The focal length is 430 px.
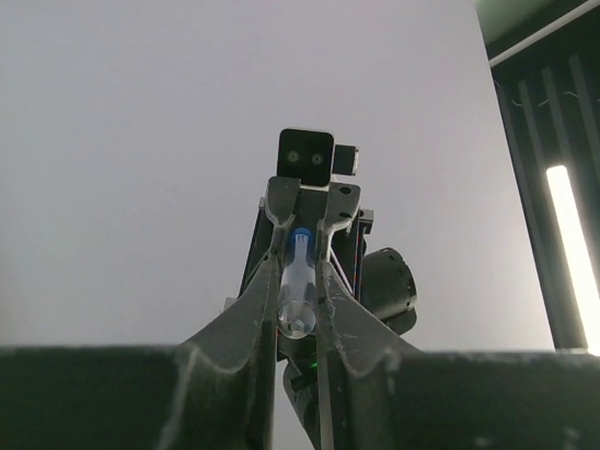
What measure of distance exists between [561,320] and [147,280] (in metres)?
2.722

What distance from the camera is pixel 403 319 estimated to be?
37.2cm

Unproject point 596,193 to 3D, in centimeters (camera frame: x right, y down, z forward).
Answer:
(151.9, -16.3, 216.1)

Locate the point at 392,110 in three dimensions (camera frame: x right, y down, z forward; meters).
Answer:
(0.168, -0.209, 0.772)

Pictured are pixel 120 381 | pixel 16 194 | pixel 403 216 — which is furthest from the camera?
pixel 403 216

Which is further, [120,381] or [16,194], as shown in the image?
[16,194]

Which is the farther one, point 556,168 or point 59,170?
point 556,168

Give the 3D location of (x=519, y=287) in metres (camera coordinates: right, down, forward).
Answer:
(0.431, 0.122, 0.832)

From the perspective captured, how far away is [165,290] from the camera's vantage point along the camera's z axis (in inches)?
25.82

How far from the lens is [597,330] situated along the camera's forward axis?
228.0cm

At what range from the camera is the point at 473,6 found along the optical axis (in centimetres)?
83.3

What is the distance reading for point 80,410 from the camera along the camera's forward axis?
32 millimetres

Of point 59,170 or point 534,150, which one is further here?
point 534,150

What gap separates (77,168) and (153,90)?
0.165m

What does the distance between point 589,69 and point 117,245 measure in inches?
92.04

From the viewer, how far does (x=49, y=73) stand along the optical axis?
2.050 feet

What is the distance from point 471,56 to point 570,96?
69.58 inches

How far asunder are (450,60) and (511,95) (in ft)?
6.683

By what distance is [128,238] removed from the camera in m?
0.645

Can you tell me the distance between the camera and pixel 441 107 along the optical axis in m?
0.801

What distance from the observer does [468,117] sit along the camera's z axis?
0.815 m

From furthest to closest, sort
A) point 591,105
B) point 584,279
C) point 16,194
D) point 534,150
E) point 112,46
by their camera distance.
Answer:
point 534,150, point 584,279, point 591,105, point 112,46, point 16,194

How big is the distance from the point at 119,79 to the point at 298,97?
0.283 metres
